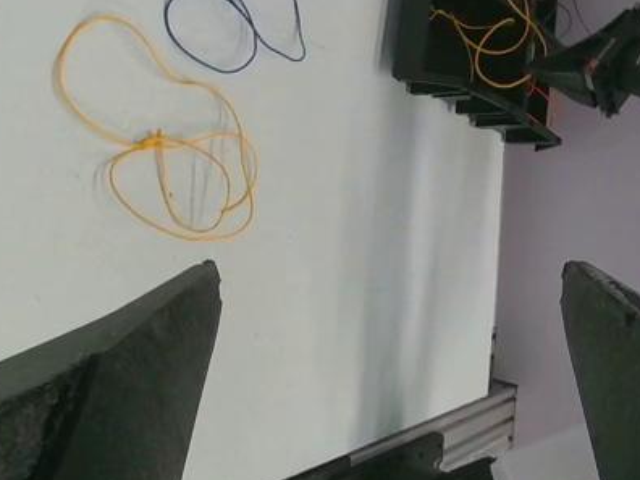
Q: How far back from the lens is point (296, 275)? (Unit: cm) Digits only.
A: 57
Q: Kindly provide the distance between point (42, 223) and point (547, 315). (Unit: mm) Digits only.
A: 709
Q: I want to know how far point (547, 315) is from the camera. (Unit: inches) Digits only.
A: 35
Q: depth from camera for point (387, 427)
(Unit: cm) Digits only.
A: 70
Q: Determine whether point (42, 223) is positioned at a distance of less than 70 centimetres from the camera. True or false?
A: True
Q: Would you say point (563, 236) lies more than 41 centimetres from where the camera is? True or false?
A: True
